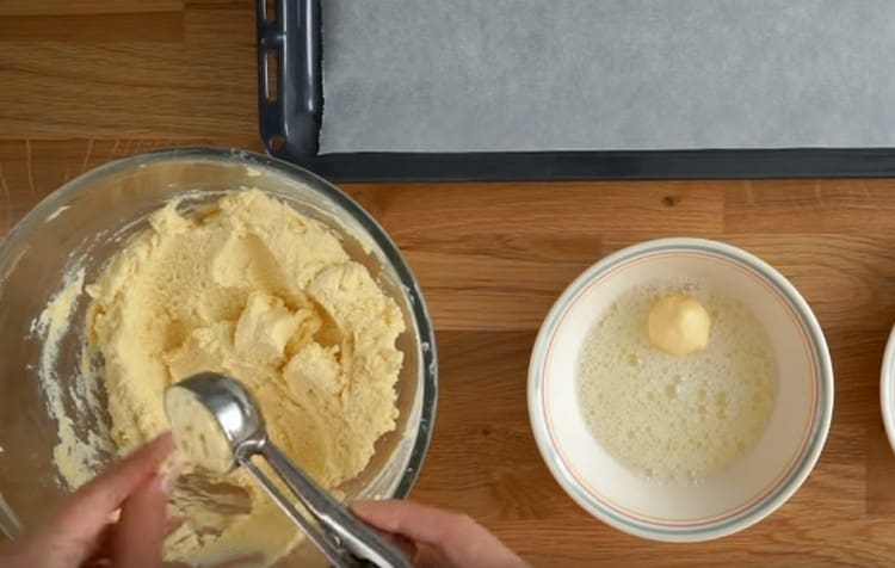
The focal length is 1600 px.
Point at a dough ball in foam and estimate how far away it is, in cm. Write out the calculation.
Position in the image: (679, 325)
Edge pixels: (649, 312), (708, 338)
Span in the image = sqrt((708 - 649)^2 + (338 - 312)^2) = 64 px
Real span: about 3.2 cm
Depth = focal length * real span / span in the image = 1600 * 3.2 / 64 = 80.0 cm
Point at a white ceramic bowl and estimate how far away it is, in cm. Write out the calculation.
Position in the image: (751, 468)
Edge pixels: (536, 436), (829, 360)
Span in the image = sqrt((829 - 536)^2 + (436 - 360)^2) = 303 px
Real span: about 15.1 cm
Depth = focal length * real span / span in the image = 1600 * 15.1 / 303 = 79.7 cm
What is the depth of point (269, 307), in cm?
77.6
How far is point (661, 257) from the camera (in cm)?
79.5
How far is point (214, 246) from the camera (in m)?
0.78
